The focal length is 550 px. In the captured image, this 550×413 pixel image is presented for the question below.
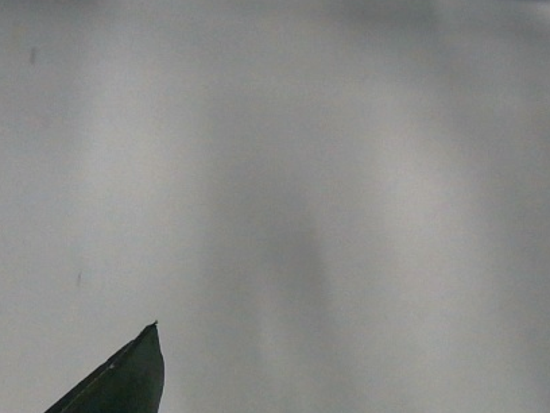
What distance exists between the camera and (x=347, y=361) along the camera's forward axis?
17.8cm

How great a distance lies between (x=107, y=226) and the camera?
19.3cm

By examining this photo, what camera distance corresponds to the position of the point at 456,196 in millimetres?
215

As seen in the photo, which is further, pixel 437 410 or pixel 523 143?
pixel 523 143

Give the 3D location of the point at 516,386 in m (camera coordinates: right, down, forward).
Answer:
(0.084, 0.063, 0.180)

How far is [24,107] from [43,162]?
0.025 metres

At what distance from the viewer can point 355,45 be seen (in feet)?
0.814

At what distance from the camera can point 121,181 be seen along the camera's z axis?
0.201 metres

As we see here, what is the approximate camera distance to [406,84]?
24.1 centimetres

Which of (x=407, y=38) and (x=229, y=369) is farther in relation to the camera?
(x=407, y=38)

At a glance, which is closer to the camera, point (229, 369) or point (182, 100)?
point (229, 369)

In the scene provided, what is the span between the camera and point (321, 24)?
252mm

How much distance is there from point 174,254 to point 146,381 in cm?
9.7

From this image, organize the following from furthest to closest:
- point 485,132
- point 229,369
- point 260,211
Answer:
1. point 485,132
2. point 260,211
3. point 229,369

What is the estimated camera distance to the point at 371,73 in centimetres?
24.1

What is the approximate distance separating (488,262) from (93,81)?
167 millimetres

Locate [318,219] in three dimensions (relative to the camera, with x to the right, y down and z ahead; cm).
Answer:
(1.6, 0.5, 20.3)

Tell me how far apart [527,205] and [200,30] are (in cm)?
15.7

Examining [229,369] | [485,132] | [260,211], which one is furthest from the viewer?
[485,132]

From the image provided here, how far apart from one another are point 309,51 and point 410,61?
0.154 ft

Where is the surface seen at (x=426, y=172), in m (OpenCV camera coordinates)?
(0.062, -0.014, 0.219)

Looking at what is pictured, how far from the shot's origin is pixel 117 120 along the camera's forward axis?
0.213m

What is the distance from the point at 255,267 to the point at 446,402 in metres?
0.080
